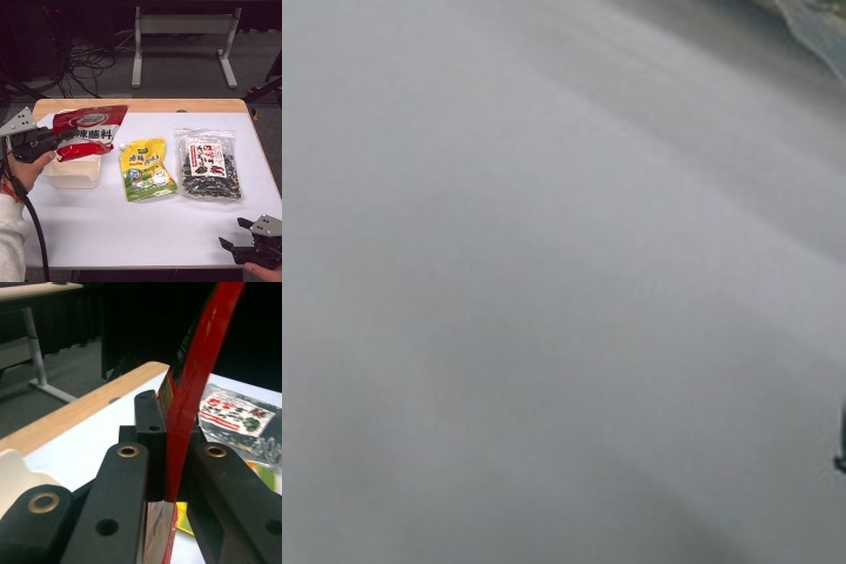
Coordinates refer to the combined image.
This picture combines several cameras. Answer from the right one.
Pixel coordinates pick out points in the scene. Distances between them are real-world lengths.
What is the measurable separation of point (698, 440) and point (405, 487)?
0.149 feet

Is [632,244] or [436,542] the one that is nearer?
[436,542]

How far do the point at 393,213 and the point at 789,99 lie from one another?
81mm

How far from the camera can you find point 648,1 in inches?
7.34

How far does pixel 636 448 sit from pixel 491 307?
0.03 metres

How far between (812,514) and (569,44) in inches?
4.08

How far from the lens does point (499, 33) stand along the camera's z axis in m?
0.18

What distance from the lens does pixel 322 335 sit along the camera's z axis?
139mm

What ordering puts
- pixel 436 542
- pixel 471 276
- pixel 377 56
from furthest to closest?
pixel 377 56, pixel 471 276, pixel 436 542

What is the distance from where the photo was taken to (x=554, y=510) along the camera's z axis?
0.13 metres

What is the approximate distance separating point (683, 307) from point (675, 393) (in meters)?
0.02

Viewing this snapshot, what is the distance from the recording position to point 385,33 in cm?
17.8

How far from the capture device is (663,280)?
0.488 ft

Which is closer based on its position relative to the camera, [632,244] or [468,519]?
[468,519]

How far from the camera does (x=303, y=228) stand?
15.0 centimetres

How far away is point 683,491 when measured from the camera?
0.13 meters

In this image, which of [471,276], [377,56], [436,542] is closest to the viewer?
[436,542]

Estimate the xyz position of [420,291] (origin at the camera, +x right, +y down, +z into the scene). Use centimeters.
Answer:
(-2.5, 0.2, 14.5)

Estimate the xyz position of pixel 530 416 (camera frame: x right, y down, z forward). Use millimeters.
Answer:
(-6, 21, 134)

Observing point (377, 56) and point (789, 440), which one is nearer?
point (789, 440)

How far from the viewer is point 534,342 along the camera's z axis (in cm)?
14.1

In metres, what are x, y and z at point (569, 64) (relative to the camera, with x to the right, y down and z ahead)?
(0.001, -0.045, 0.175)

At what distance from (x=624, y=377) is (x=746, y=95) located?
6.8 cm
